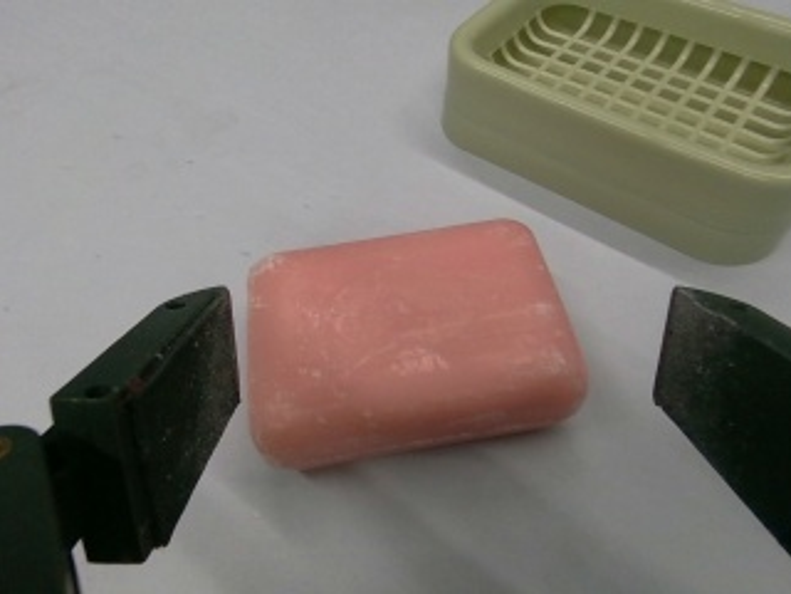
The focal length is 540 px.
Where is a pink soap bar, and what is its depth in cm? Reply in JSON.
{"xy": [416, 352], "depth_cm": 12.0}
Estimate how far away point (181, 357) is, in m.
0.075
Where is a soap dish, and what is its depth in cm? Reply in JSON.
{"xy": [671, 107], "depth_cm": 18.3}
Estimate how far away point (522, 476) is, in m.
0.132
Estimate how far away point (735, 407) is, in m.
0.079
